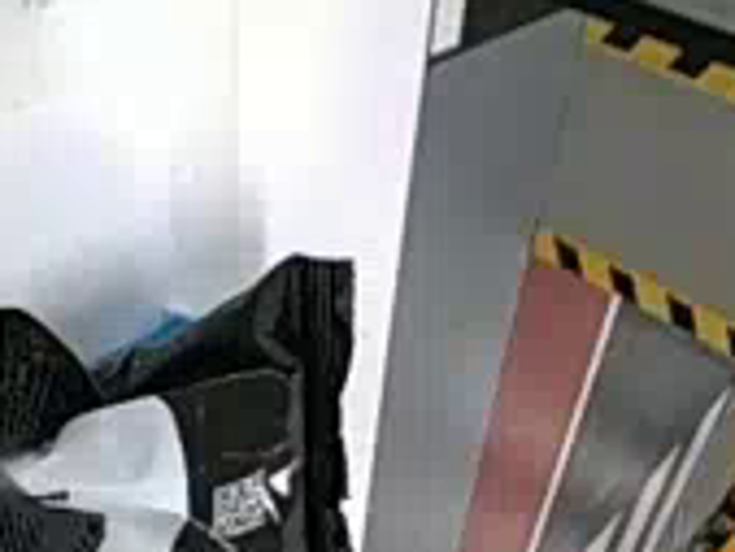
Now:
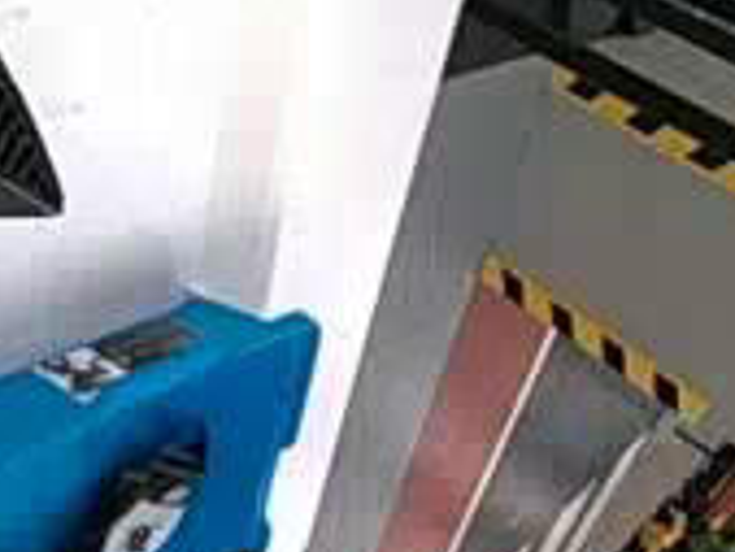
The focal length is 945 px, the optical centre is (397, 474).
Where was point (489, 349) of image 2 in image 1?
[548, 320]
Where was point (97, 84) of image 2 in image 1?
[8, 91]
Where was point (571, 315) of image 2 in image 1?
[633, 278]
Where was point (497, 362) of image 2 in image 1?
[561, 333]
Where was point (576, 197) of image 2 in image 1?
[624, 154]
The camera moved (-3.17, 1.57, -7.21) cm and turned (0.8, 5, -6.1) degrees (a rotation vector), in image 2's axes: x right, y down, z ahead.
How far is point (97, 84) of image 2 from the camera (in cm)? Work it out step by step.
Same point in image 1: (8, 91)
Lens distortion: small
With the camera's turn undone = (8, 91) rotated by (-0.8, -5, 6.1) degrees = (-45, 47)
Parallax in x = -45 - 97 = -142 px
Pixels from centre = -45 - 397 = -442 px
Depth = (focal length * move right - pixels from centre * move ahead) / parallax = (945 * (-3.17) - (-442) * (-7.21)) / (-142) = (-2995.65 - 3186.82) / (-142) = -6182.47 / (-142) = 43.5 cm
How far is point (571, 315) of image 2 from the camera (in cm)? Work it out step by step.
Same point in image 1: (633, 278)
Lens distortion: small
With the camera's turn undone = (633, 278) rotated by (-0.8, -5, 6.1) degrees = (565, 316)
Parallax in x = 565 - 571 = -6 px, too small to triangulate
Depth ~ 276.6 cm
